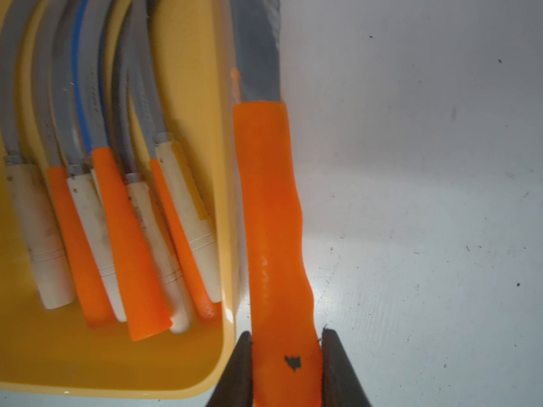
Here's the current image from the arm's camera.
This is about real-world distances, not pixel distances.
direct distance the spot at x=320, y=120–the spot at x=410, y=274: 139 mm
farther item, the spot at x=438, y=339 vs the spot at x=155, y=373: the spot at x=438, y=339
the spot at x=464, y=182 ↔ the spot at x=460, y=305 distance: 96 mm
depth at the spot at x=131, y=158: 181 mm
